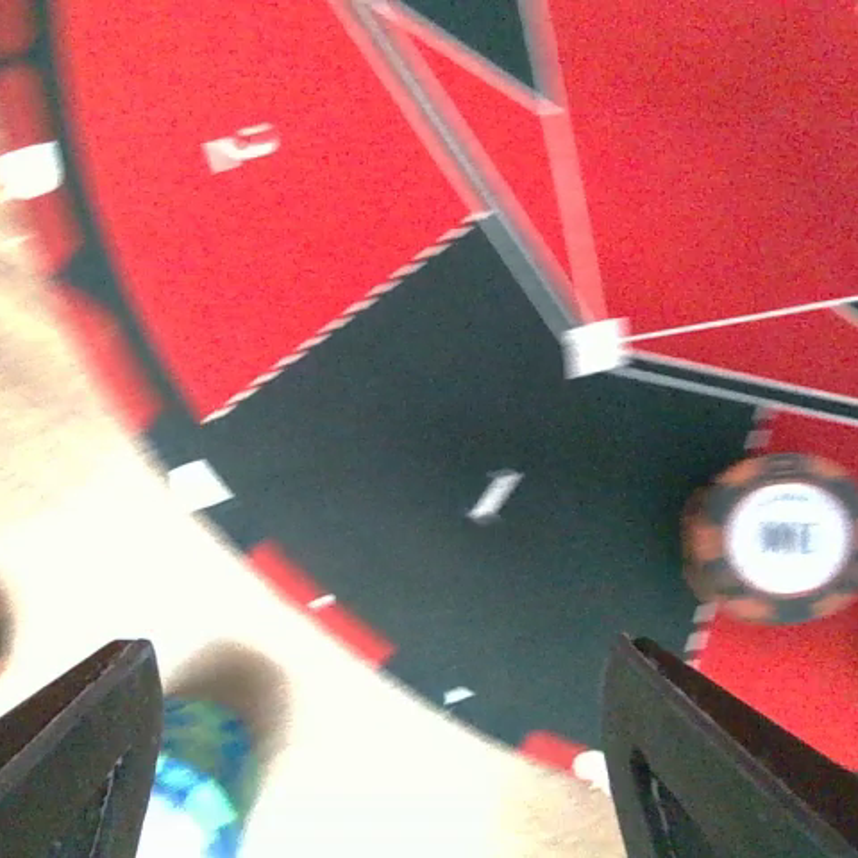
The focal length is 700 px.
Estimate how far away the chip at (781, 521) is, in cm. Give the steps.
Physical span ≈ 3.9 cm
Edge pixels: (781, 454), (781, 622)
Span in pixels = 622 - 454 = 168 px
Depth = focal length * physical span / span in pixels = 700 * 3.9 / 168 = 16.2 cm
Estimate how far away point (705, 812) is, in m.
0.07
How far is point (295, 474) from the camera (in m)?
0.18
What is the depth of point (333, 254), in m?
0.18
